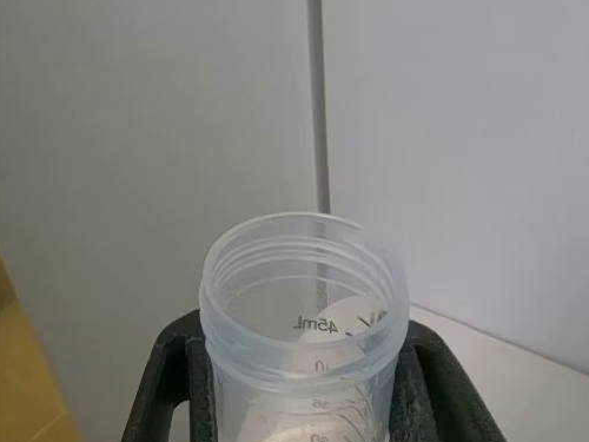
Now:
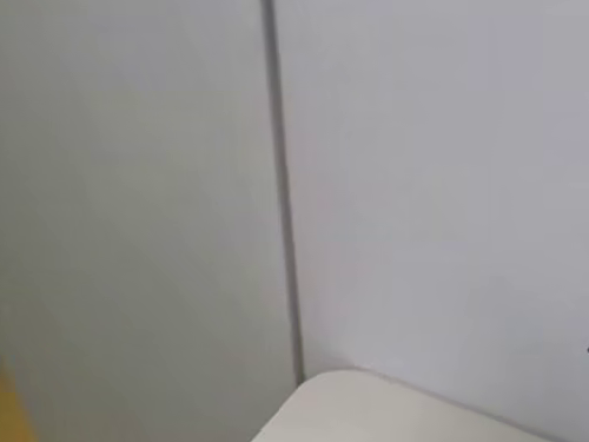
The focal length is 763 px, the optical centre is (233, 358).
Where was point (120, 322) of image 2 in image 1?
[143, 253]
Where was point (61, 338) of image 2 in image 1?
[82, 272]
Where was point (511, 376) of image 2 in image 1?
[575, 313]
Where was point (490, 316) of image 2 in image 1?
[556, 241]
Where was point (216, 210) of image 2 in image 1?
[249, 121]
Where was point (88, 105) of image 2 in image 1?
[113, 2]
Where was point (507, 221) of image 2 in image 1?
[587, 123]
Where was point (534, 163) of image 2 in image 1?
out of view
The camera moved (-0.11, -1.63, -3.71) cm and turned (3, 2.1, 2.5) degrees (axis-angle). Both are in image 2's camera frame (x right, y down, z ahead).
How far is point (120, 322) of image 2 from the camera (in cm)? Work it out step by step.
Same point in image 1: (143, 253)
Lens distortion: small
Without the rotation = (143, 253) rotated by (-3, -2.1, -2.5) degrees = (111, 298)
Shift in y = 298 - 322 = -24 px
Pixels from centre = 298 - 358 = -60 px
Depth = (focal length * move down - pixels from centre * move ahead) / shift = (763 * (-1.63) - (-60) * (-3.71)) / (-24) = (-1243.69 - 222.6) / (-24) = -1466.29 / (-24) = 61.1 cm
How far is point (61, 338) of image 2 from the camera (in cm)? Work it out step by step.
Same point in image 1: (82, 272)
Lens distortion: small
Without the rotation = (82, 272) rotated by (-3, -2.1, -2.5) degrees = (51, 319)
Shift in y = 319 - 338 = -19 px
Pixels from centre = 319 - 358 = -39 px
Depth = (focal length * move down - pixels from centre * move ahead) / shift = (763 * (-1.63) - (-39) * (-3.71)) / (-19) = (-1243.69 - 144.69) / (-19) = -1388.38 / (-19) = 73.1 cm
